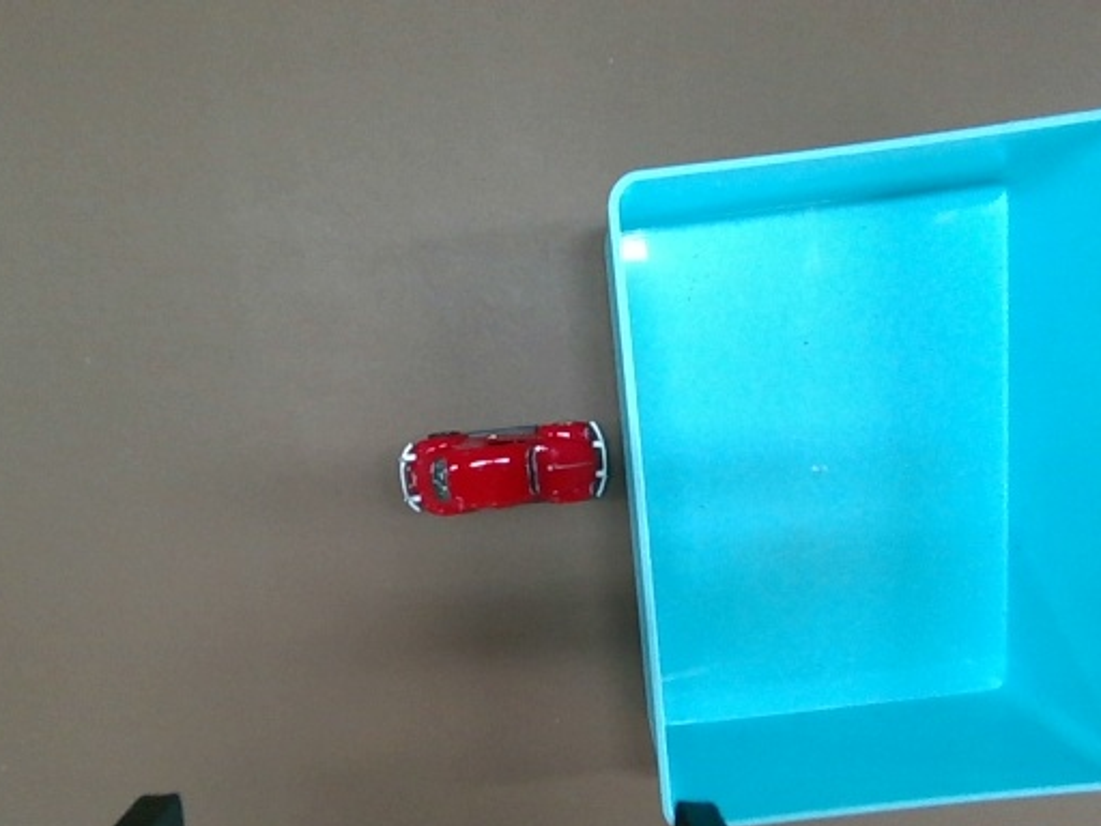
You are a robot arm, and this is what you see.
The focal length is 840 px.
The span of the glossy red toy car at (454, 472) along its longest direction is 4.6 inches.
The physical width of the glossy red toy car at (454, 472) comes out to 1.7 inches.
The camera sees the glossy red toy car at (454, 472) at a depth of 17.7 inches.
